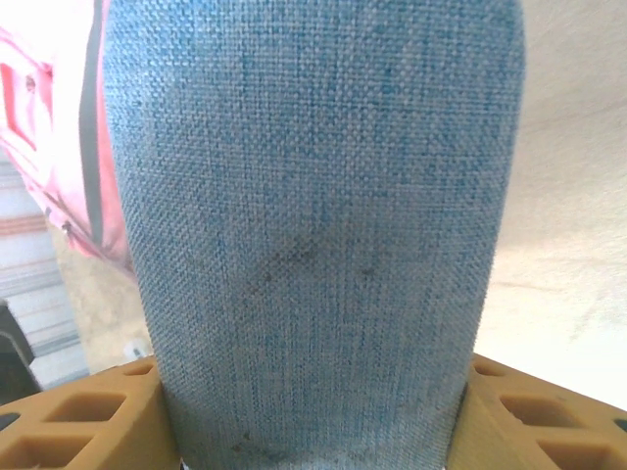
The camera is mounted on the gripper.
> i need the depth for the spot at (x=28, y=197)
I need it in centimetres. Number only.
67
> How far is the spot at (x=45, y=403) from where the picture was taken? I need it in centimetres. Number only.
7
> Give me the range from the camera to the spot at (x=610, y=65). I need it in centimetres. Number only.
14
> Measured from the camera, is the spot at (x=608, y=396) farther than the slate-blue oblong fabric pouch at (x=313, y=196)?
Yep
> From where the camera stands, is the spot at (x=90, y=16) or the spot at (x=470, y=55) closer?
spot at (x=470, y=55)
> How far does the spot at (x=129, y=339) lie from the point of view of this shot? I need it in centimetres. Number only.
51
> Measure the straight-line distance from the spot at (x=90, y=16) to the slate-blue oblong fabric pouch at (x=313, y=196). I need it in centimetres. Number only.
24
